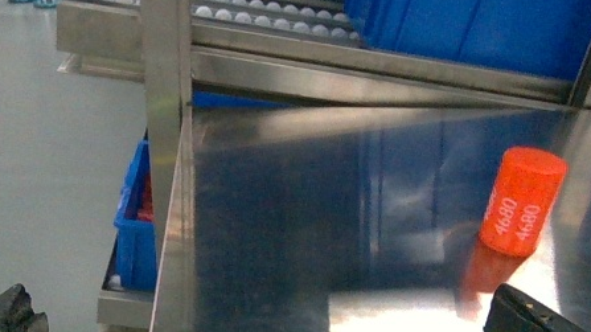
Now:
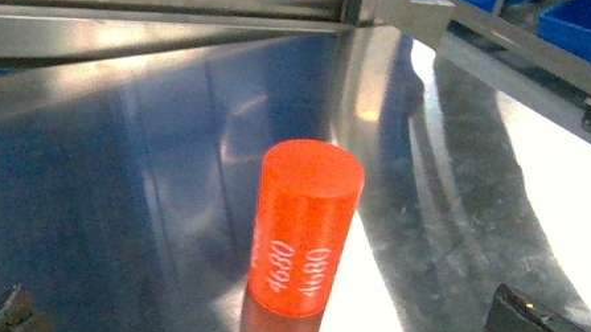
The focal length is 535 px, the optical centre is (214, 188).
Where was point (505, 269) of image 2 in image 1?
out of view
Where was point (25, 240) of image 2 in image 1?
[337, 192]
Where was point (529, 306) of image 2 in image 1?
on the gripper
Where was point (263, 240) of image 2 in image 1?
[496, 199]
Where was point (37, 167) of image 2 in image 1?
[337, 160]
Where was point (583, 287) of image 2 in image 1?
out of view
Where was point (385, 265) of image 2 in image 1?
[578, 248]
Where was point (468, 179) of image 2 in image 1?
out of view
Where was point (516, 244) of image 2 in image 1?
out of view
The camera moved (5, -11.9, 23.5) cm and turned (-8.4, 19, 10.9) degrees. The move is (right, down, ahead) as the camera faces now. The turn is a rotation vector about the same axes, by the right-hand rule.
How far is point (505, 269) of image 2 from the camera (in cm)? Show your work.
In image 1: out of view, so can't triangulate
Estimated depth: about 33.8 cm
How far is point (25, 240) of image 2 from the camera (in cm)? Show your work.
In image 1: (337, 192)
Lens distortion: small
Without the rotation = (337, 192) rotated by (8.4, -19, -10.9) degrees = (149, 107)
Disparity in y = 107 - 240 = -133 px
Pixels from centre = 107 - 188 = -81 px
Depth = (focal length * move down - pixels from centre * move ahead) / disparity = (535 * (-11.9) - (-81) * 23.5) / (-133) = (-6366.5 - (-1903.5)) / (-133) = -4463 / (-133) = 33.6 cm
